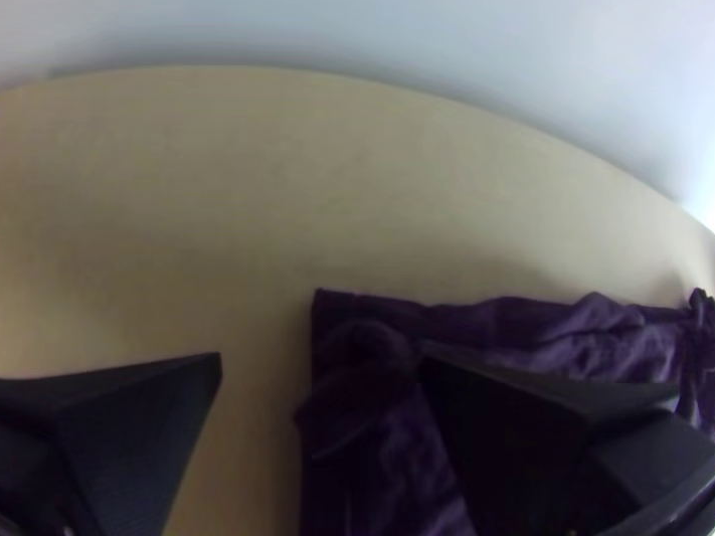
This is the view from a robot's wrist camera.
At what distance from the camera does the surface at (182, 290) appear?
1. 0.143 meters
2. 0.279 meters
1
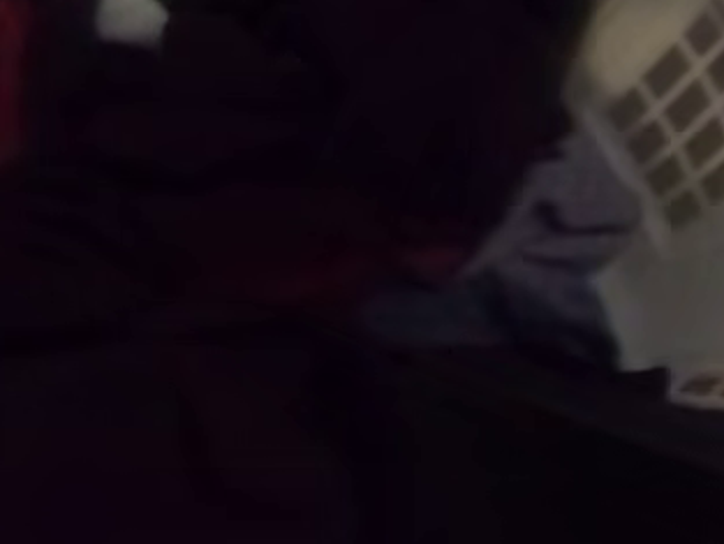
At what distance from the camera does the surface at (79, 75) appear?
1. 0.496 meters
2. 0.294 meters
2
